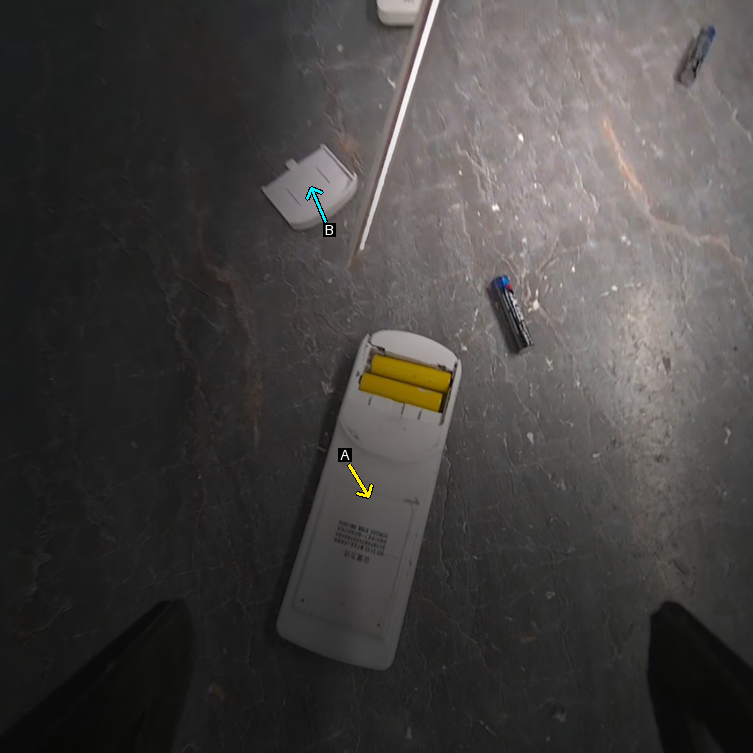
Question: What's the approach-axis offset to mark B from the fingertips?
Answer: 9.6 inches ahead.

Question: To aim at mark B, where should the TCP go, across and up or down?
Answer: Needs 2.4 inches left and 2.0 inches up to point at mark B.

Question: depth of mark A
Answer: That's 8.8 inches.

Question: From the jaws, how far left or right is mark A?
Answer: It's 0.8 inches left.

